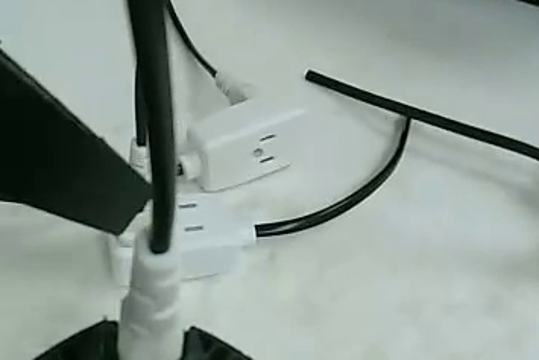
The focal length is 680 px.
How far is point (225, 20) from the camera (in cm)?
38.9
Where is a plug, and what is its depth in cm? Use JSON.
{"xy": [251, 138], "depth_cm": 28.0}
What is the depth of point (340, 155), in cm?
31.0
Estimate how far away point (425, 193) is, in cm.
29.4
